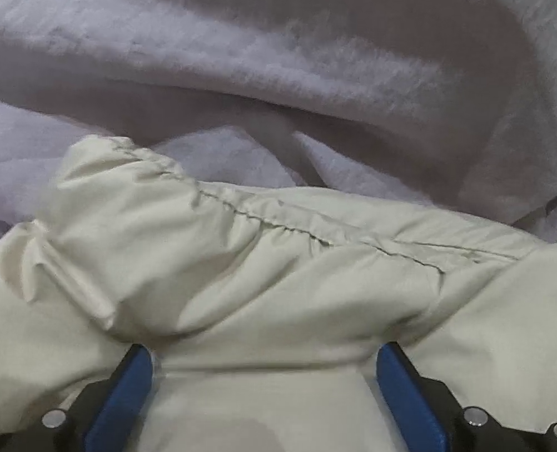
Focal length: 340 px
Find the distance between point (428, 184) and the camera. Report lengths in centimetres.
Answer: ~15.3 centimetres
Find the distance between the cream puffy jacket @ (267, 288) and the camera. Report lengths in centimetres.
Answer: ~11.1 centimetres
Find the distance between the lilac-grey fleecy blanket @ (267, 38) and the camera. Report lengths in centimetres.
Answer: ~12.8 centimetres
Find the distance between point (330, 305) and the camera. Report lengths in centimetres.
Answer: ~10.7 centimetres
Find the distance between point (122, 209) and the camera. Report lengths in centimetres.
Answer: ~10.2 centimetres
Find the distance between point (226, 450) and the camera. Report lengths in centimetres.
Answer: ~8.5 centimetres
